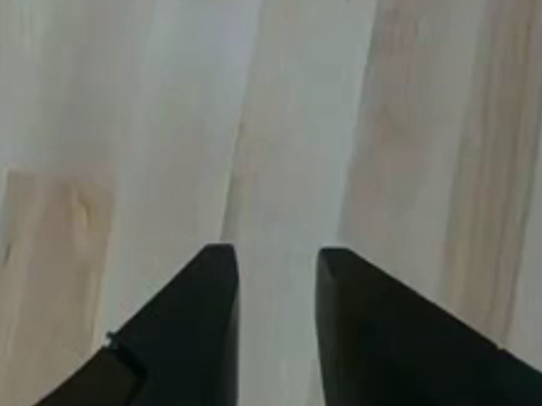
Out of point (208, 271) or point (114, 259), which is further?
point (114, 259)

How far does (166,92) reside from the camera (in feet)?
1.024

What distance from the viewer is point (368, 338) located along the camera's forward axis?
0.268 ft

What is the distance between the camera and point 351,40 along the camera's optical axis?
0.320m

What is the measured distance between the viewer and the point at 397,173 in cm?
32.9

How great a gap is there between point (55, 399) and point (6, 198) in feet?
0.851

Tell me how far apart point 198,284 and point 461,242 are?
25.8 centimetres

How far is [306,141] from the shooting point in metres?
0.322

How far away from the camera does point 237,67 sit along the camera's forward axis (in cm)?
31.5

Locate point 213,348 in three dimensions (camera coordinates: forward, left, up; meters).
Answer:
(0.075, 0.006, -0.013)

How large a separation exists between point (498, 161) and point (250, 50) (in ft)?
0.366

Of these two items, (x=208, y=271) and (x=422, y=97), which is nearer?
(x=208, y=271)

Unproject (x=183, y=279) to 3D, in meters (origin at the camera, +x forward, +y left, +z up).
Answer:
(0.092, 0.010, -0.009)

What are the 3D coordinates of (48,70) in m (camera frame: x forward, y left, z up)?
(0.305, 0.088, 0.052)

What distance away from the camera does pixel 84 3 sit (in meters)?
0.304

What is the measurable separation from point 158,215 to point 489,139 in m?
0.138

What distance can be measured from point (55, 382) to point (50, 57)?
0.424ft

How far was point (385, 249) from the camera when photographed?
1.087 ft

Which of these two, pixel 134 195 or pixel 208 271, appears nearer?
pixel 208 271

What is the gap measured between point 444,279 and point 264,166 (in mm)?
88

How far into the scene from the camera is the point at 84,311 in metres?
0.317
